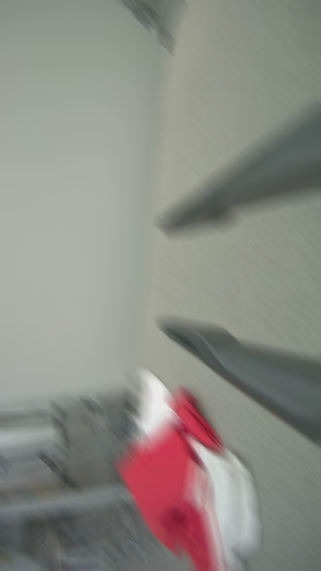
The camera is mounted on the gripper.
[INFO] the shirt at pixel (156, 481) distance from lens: 284 mm
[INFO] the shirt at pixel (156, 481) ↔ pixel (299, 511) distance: 172 mm
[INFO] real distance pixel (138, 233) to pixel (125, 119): 341 mm
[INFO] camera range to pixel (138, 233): 713 mm
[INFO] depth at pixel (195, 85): 373 mm
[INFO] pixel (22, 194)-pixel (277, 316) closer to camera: pixel (277, 316)
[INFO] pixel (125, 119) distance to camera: 643 mm
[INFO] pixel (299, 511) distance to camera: 186 mm
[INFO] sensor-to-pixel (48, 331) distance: 605 mm
